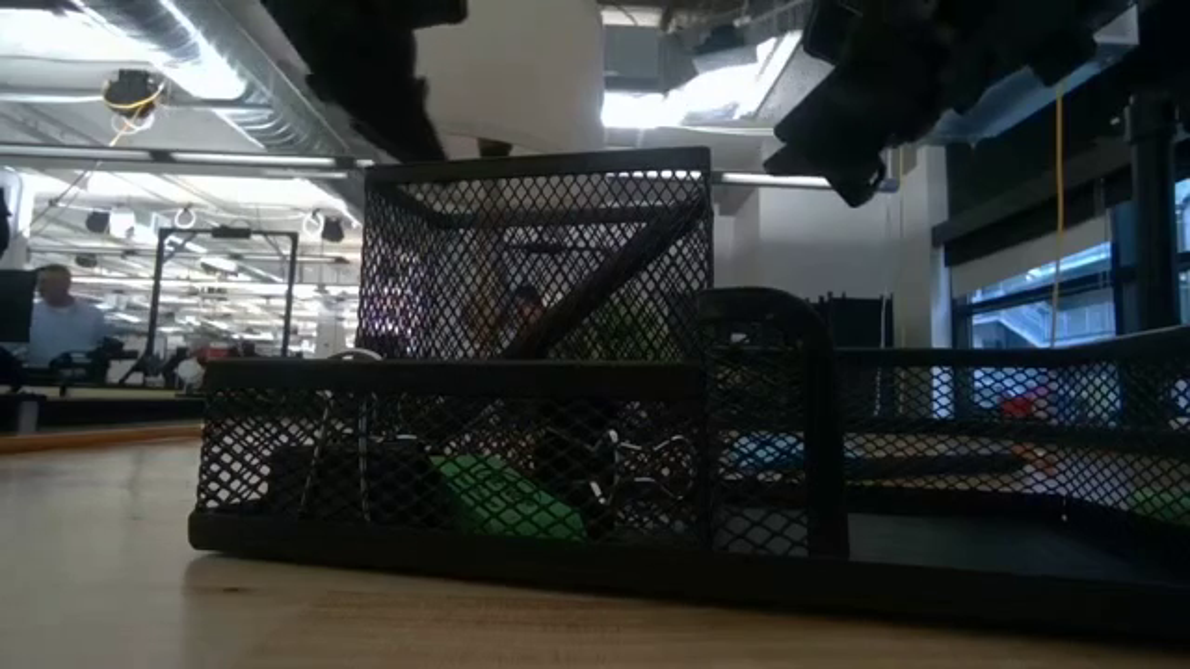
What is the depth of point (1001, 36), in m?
0.36
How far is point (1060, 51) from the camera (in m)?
0.39
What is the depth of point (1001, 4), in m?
0.29
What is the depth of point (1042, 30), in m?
0.37
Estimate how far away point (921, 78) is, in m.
0.32
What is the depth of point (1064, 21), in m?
0.37
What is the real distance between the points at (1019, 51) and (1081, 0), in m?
0.07
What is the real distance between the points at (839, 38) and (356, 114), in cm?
31.0
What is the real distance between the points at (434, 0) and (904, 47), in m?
0.27
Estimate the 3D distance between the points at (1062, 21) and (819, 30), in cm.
14.1
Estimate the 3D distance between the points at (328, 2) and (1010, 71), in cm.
39.5
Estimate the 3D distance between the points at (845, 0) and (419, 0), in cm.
26.2
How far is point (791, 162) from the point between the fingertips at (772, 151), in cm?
2.2
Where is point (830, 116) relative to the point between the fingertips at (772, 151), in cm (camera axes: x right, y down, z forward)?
2.5, -1.3, -2.4
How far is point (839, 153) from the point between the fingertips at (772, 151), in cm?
5.4
